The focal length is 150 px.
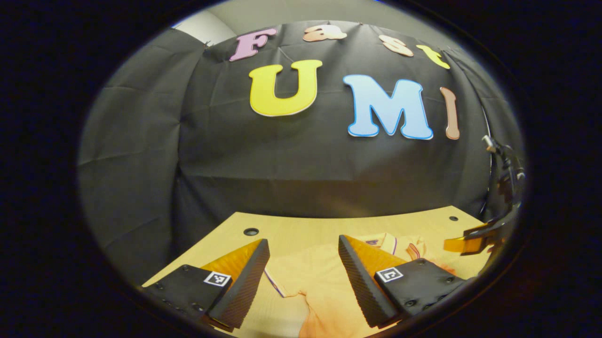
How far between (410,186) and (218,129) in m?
0.957

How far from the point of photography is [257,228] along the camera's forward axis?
520 millimetres

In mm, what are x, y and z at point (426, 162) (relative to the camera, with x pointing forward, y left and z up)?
(517, -582, 58)

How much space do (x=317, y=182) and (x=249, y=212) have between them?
0.362 metres

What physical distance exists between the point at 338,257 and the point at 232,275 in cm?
37.9

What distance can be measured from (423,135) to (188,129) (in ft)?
4.034

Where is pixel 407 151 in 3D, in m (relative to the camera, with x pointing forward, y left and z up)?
(0.523, -0.460, 0.105)

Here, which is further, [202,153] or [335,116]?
[202,153]

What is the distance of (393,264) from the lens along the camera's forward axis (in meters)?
0.075

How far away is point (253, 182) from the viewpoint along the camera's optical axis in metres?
0.640

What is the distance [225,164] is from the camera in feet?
2.126

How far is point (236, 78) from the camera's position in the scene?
23.79 inches

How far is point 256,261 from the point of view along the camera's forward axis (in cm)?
10.0

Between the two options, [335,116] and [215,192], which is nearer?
[335,116]

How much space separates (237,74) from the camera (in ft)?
1.977

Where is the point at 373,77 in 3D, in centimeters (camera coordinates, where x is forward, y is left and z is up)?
(49.4, -32.9, 49.6)

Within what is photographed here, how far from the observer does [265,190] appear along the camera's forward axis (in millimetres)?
639

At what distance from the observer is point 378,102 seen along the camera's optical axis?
0.504m

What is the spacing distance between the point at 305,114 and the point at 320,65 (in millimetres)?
330

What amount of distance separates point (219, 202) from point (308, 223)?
0.472 meters
